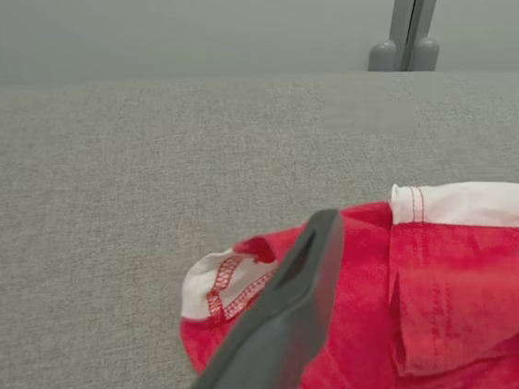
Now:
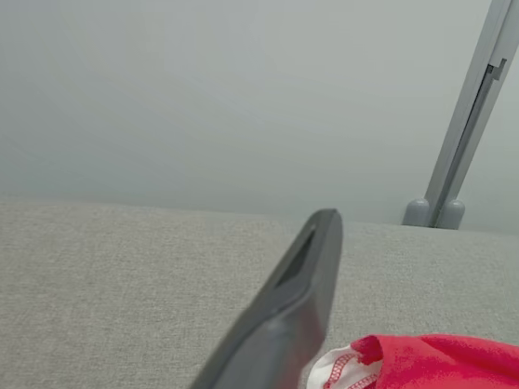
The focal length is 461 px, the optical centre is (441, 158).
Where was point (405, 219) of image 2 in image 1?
[370, 64]
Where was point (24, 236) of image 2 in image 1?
out of view
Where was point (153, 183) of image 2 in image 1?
[64, 54]
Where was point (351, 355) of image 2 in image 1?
[237, 257]
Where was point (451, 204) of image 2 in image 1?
[422, 43]
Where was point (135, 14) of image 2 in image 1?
out of view
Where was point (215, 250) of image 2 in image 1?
[88, 128]
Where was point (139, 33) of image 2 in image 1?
out of view
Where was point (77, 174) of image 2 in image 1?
out of view
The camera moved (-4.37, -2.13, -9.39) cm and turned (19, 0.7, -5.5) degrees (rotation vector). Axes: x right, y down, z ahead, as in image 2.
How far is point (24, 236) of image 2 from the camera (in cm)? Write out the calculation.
Same point in image 1: out of view, so can't triangulate
Estimated depth ≈ 32.5 cm
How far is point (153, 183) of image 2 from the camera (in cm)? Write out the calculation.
Same point in image 1: (64, 54)
Lens distortion: too large to triangulate
Estimated depth ≈ 62.9 cm
